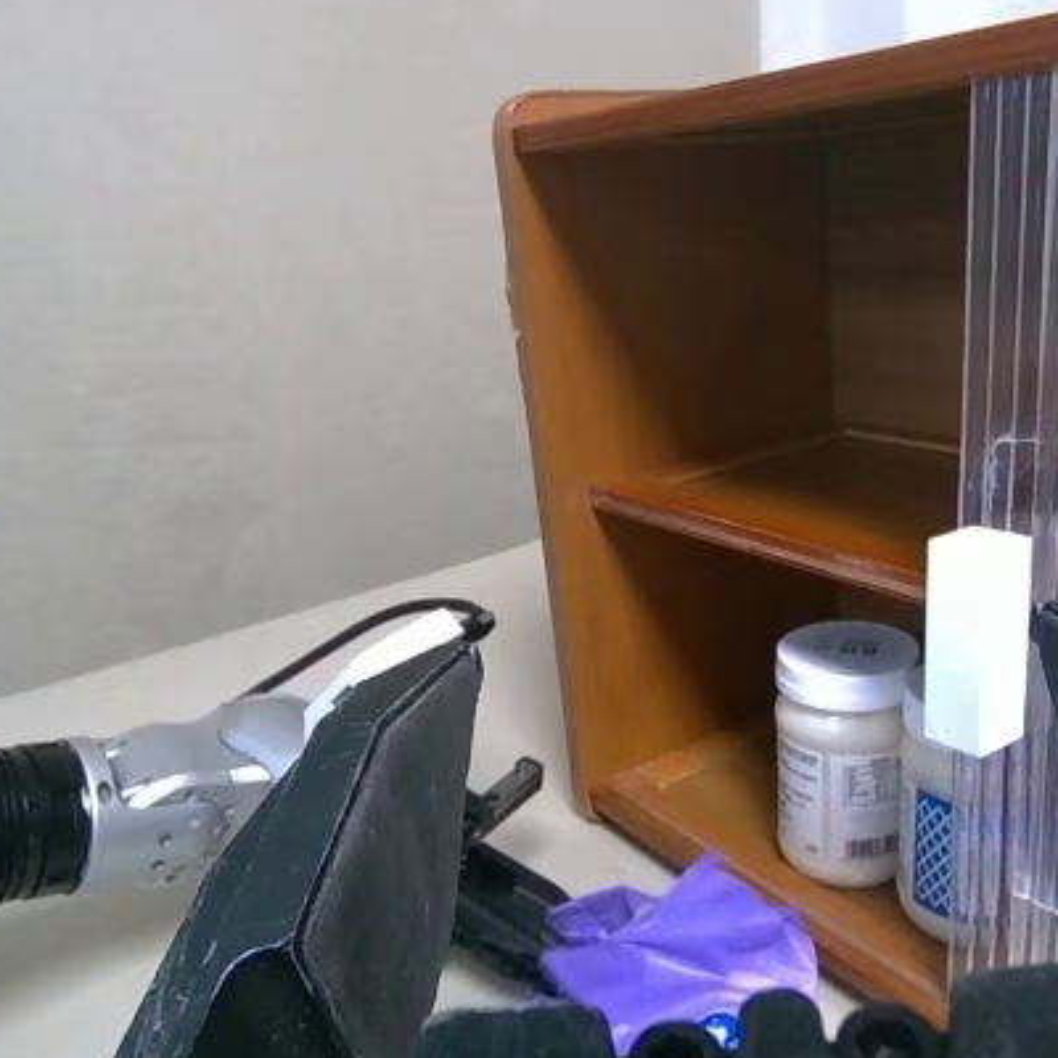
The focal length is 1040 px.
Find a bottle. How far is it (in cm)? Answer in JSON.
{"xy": [842, 670], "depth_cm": 35.3}
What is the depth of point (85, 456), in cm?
75.7
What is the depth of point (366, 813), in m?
0.078
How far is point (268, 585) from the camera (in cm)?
85.7
